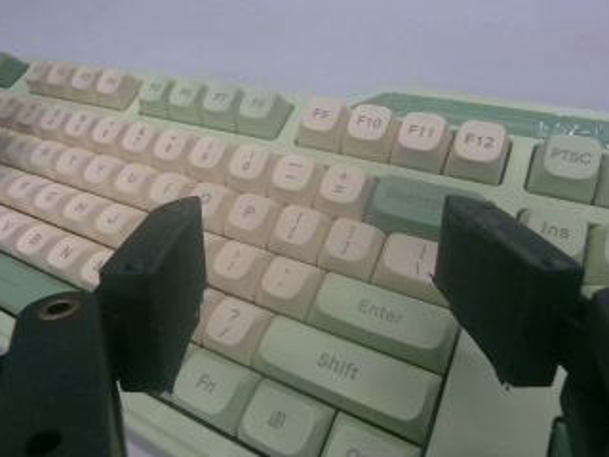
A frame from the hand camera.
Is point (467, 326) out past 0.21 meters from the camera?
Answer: No.
